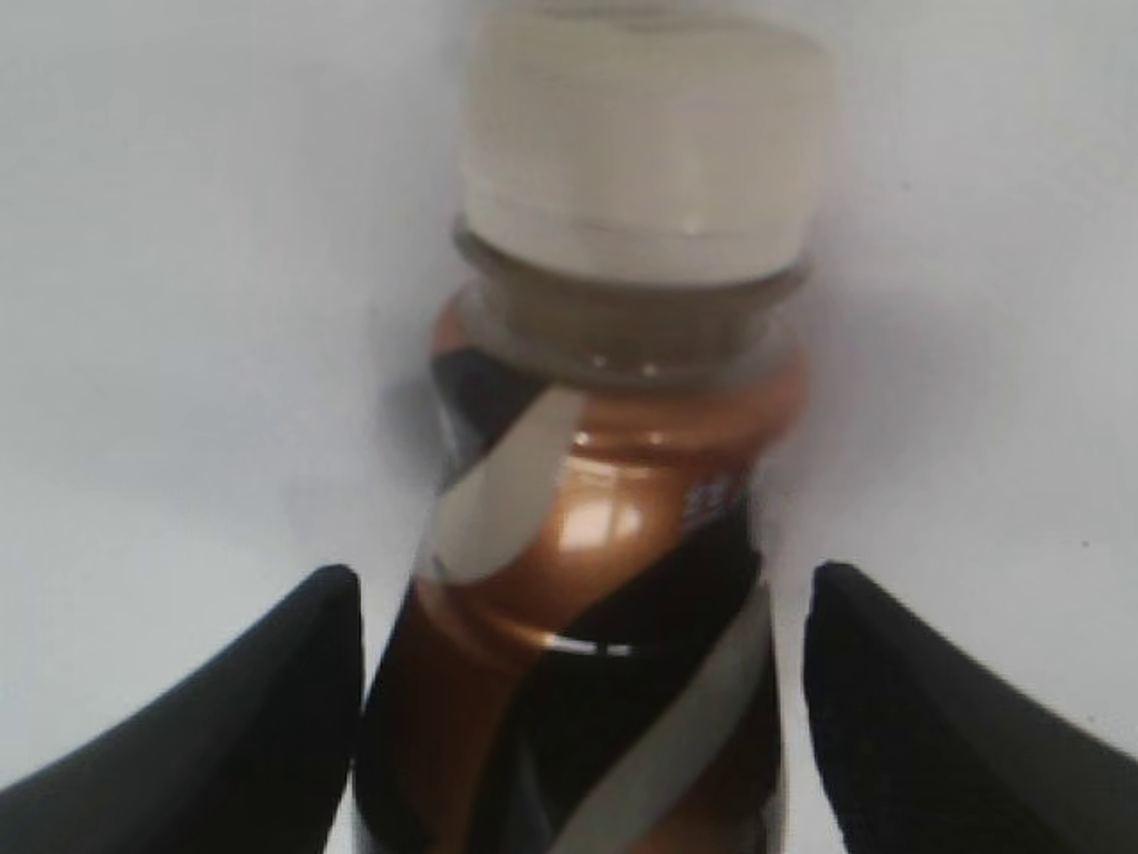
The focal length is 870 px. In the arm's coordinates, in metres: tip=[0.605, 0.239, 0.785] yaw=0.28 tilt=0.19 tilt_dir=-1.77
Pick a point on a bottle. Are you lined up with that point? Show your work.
Bottle: at (575, 701)
Spot straight below the gripper: (596, 539)
Error right in the picture ≈ 0.001 m
Error up in the picture ≈ 0.022 m, after correcting for the viewing angle (in raw pixels, the point is below the landing spot)
Picture right, in the arm's axes = (cos(yaw), sin(yaw)) = (cos(0.28), sin(0.28)) = (0.961, 0.276)
Picture up, in the arm's axes = (-sin(yaw), cos(yaw)) = (-0.276, 0.961)
Move = error right × picture right + error up × picture up = 0.001 × (0.961, 0.276) + 0.022 × (-0.276, 0.961) = (-0.005, 0.021) m
Target = tip + move = (0.605, 0.239) + (-0.005, 0.021) = (0.600, 0.260) m
Distance to move = √((-0.005)² + 0.021²) = 0.022 m
Lined up (within 0.02 m)? 0.022 ≥ 0.02, so no
